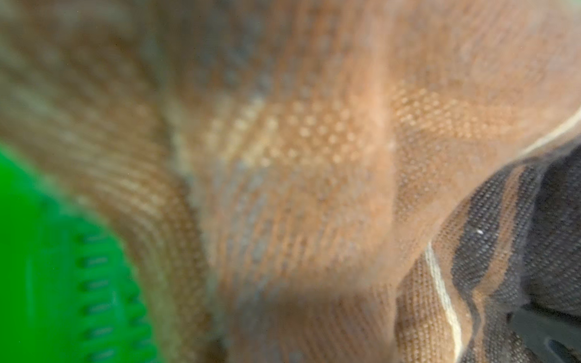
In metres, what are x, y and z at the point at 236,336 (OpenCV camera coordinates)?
(-0.013, 0.035, 0.064)

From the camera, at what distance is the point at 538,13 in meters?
0.055

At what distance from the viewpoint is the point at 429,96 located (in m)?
0.053

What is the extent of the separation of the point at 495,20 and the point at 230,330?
0.090 meters

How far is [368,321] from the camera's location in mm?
64

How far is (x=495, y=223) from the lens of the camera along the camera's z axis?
10.0 centimetres

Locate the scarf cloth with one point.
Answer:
(307, 147)

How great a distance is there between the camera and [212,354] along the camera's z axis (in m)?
0.064

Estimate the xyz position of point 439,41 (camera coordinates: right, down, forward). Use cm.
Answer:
(3.1, -2.8, 5.0)

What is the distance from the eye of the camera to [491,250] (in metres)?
0.103

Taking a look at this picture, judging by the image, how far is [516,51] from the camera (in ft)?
0.180

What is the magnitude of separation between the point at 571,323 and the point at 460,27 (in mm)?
126

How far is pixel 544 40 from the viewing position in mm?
56
